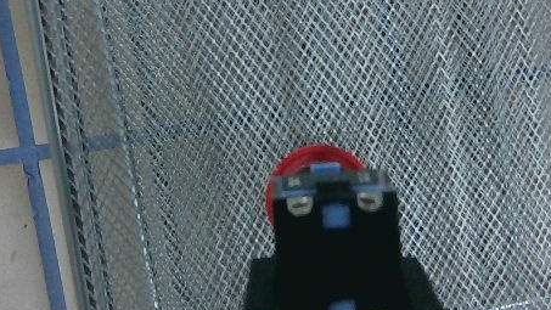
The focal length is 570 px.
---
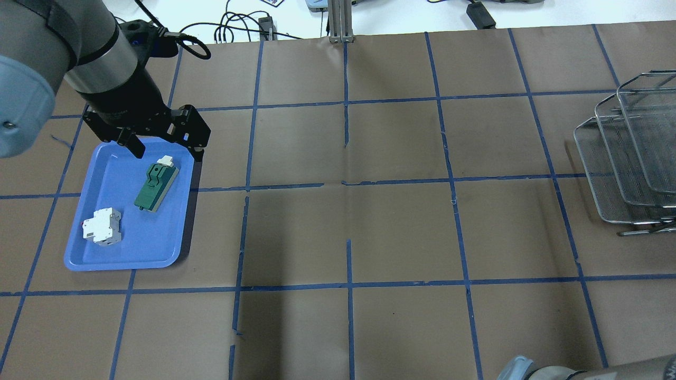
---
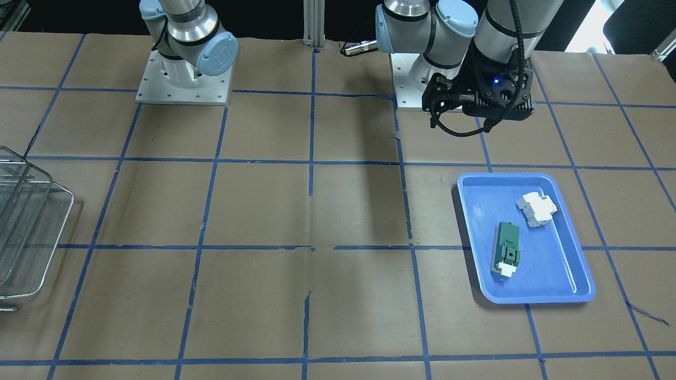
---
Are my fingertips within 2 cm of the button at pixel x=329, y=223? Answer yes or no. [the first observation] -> no
